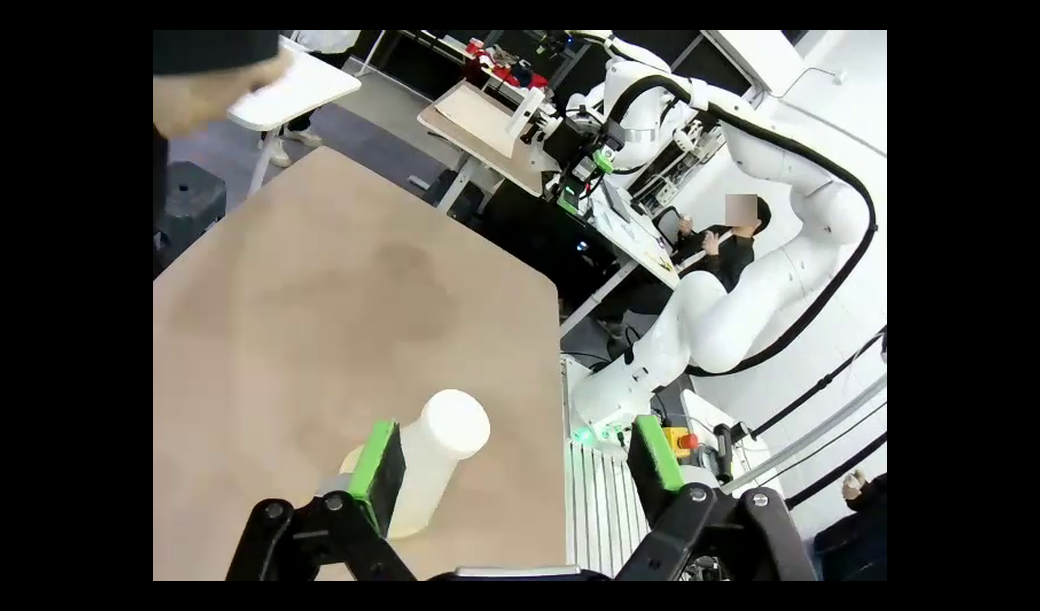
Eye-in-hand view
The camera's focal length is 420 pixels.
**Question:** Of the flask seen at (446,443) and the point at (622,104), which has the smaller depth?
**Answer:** the flask seen at (446,443)

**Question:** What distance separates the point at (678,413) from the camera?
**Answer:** 42.7 in

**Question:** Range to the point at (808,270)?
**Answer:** 23.8 in

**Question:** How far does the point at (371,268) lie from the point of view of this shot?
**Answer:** 23.6 in

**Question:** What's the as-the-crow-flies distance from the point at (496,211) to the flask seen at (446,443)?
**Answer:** 91.4 in

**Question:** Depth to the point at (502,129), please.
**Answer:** 79.0 in

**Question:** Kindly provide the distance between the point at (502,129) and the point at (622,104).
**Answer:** 64.9 in

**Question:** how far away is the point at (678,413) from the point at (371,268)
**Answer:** 35.5 in

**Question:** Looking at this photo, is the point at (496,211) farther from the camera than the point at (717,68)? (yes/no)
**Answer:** no

